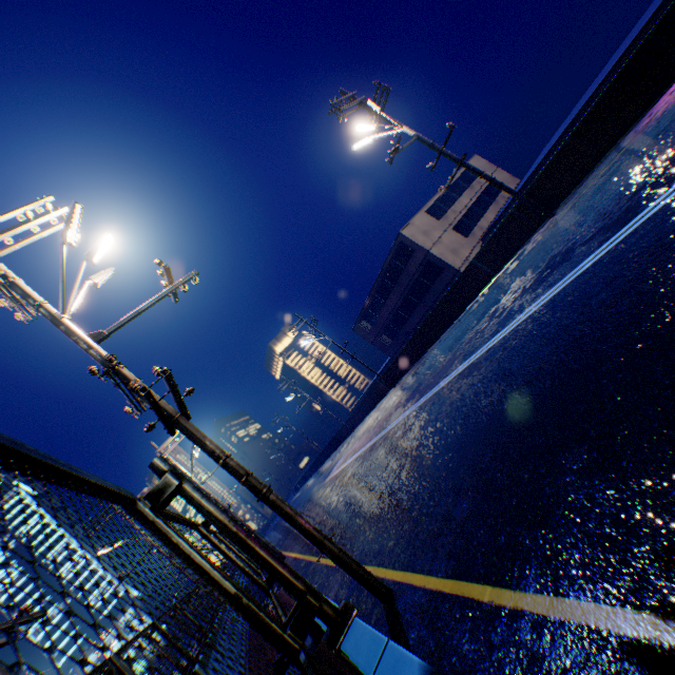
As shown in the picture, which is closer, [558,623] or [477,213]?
[558,623]

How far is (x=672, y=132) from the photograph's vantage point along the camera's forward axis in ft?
21.8

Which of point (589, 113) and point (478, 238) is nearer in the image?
point (589, 113)

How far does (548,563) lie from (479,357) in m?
6.56

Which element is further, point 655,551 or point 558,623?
point 558,623

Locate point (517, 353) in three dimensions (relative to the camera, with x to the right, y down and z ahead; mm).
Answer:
(3388, 308, 6359)

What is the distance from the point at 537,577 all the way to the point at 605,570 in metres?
0.60

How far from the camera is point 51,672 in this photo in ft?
191

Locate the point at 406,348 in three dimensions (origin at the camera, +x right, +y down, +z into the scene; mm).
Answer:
(4660, 747, 22766)

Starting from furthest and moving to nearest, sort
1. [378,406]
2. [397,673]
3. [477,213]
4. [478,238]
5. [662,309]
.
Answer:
[477,213], [478,238], [378,406], [662,309], [397,673]

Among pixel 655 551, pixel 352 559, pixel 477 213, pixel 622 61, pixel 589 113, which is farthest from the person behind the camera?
pixel 477 213

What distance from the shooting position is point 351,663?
1.53 meters

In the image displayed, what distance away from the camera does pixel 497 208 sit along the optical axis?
114 ft

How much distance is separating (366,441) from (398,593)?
1497 cm

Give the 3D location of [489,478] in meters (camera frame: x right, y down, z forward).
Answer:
(1.94, 1.79, 4.29)

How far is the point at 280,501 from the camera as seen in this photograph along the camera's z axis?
4957mm

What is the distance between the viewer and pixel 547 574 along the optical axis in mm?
2586

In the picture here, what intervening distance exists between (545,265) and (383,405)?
17.2 m

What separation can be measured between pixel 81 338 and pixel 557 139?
977 inches

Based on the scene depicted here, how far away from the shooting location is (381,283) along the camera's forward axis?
35.5 m

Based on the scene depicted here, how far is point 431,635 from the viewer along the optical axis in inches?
131

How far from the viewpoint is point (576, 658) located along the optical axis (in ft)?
6.63

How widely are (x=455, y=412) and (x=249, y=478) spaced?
464cm
